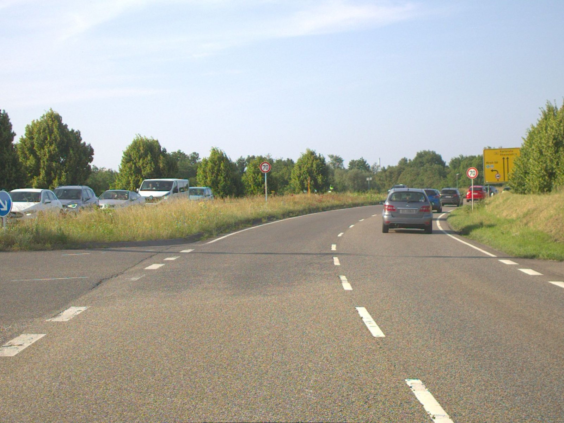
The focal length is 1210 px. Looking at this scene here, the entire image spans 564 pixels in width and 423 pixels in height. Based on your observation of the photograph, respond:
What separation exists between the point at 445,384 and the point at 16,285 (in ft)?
34.4

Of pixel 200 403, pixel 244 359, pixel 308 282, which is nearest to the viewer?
pixel 200 403

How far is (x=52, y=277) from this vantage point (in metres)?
20.1

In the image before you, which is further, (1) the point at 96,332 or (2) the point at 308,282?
(2) the point at 308,282

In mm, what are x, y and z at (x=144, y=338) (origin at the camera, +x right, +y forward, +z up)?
(-1390, 12215, -1283)

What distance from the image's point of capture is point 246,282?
64.4 feet

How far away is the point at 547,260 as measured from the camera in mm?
27040

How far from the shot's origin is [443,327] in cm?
1364

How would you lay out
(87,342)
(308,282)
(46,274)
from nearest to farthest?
(87,342) → (308,282) → (46,274)

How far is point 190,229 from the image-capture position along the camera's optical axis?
112 ft

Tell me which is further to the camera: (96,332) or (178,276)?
(178,276)

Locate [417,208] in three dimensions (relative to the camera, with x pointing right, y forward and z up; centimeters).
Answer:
(468, 4168, 12)

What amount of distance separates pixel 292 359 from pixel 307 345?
99 cm

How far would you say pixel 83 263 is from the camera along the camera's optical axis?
23.7 m

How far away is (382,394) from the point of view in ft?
29.7

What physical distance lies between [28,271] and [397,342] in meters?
11.0

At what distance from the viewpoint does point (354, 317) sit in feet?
47.4

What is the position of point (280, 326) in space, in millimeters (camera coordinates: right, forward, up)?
(-18, 13458, -1271)

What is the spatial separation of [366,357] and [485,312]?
4.68m

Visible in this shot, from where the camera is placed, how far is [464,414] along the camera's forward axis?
328 inches

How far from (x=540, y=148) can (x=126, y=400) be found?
6986cm

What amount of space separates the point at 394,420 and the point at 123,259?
1747 centimetres
